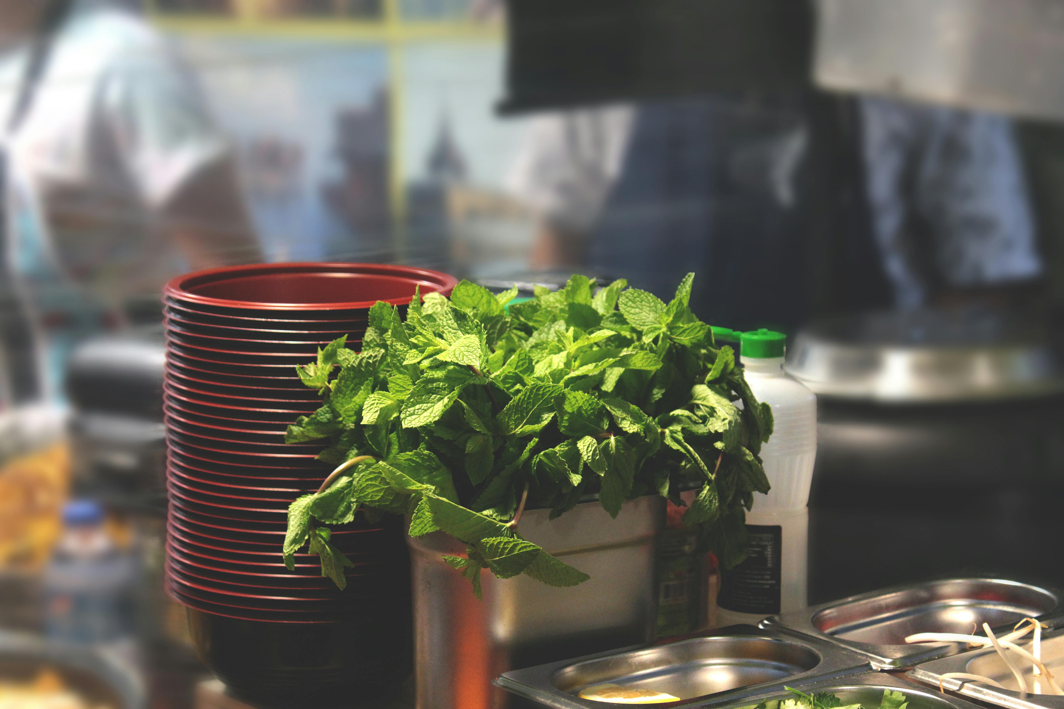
Operator: How much distance lies between the bowl rim at 310,268 and the bunch of mint leaves at 530,422, point to point?
Robot: Approx. 23.9 cm
Operator: What does the red plastic bowl at 305,287 measure lengthwise?
Robot: Approx. 18.7 cm
Operator: Of the bunch of mint leaves at 530,422 and the red plastic bowl at 305,287, which sits deeper in the scene?
Robot: The red plastic bowl
